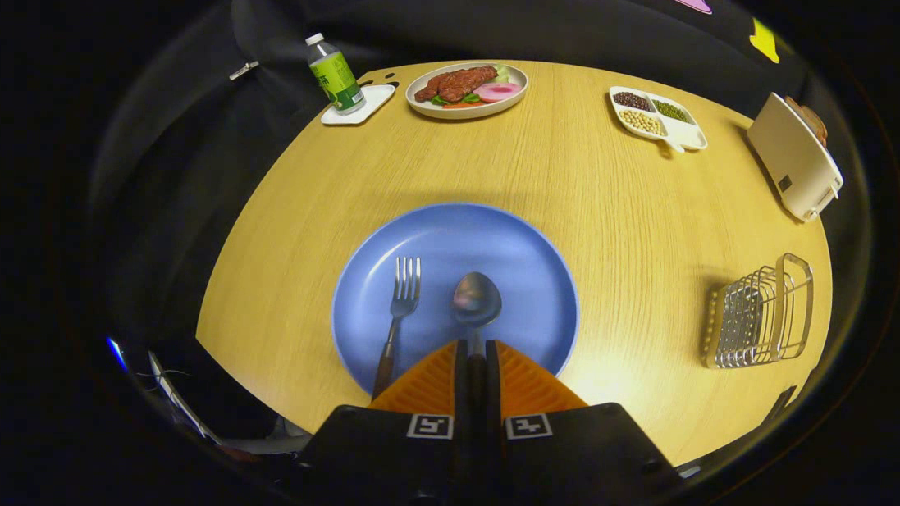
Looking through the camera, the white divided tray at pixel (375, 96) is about 442mm away.
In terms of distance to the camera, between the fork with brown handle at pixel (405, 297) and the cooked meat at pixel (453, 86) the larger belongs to the cooked meat.
